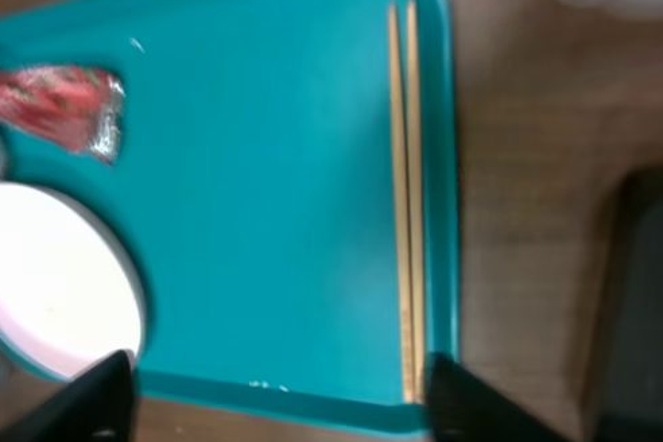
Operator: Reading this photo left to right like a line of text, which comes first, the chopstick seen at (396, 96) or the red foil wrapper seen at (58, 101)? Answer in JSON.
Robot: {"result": "the red foil wrapper"}
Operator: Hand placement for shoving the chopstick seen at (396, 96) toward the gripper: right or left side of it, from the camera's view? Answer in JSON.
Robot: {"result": "right"}
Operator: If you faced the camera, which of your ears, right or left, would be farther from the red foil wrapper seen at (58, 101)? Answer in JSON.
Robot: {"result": "left"}
